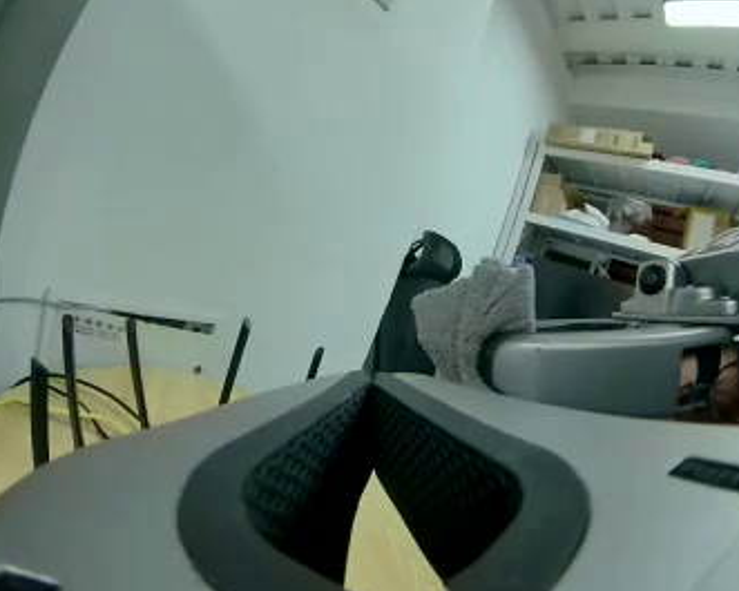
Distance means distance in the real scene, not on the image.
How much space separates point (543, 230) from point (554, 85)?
42.68 inches

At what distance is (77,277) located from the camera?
46.4 centimetres

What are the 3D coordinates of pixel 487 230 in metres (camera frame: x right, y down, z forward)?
(0.677, -0.351, 1.831)

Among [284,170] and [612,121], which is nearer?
[284,170]

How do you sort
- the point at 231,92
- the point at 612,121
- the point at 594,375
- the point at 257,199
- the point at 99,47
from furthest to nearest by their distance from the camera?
1. the point at 612,121
2. the point at 257,199
3. the point at 231,92
4. the point at 99,47
5. the point at 594,375

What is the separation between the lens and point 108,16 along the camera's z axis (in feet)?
1.02

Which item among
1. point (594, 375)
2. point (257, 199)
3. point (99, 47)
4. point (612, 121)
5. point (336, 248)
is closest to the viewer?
point (594, 375)

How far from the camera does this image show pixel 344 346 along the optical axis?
98.4 cm

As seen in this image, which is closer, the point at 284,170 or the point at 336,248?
the point at 284,170

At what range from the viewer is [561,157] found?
5.718 ft

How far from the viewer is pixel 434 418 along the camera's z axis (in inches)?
3.34

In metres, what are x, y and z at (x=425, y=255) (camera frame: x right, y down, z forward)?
(0.196, -0.138, 1.173)

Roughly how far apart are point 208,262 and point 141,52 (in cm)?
38.9

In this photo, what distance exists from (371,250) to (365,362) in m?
0.40

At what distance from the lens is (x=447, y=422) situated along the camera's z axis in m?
0.08

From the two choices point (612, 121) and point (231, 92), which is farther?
point (612, 121)

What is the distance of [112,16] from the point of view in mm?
316

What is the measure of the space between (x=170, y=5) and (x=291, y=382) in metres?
0.87

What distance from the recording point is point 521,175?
1871 mm

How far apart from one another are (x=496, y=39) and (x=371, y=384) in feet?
6.01

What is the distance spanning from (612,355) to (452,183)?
1446mm

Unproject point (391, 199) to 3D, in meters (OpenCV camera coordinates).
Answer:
(0.060, -0.256, 0.875)

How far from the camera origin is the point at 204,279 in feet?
2.05
